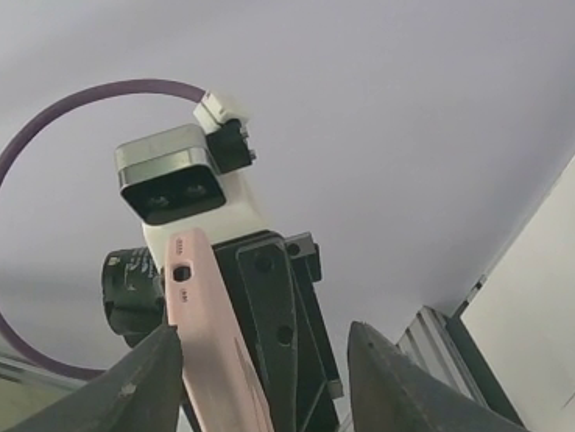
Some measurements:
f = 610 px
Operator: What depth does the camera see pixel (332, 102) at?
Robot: 710 millimetres.
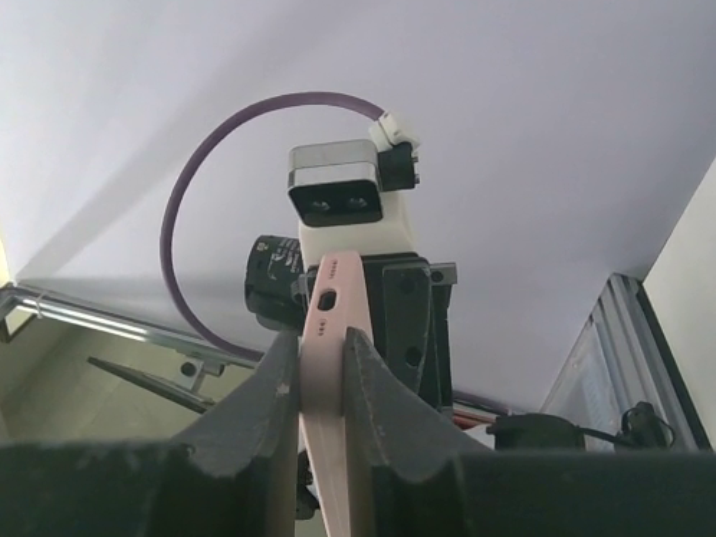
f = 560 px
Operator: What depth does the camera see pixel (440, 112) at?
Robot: 665 millimetres.
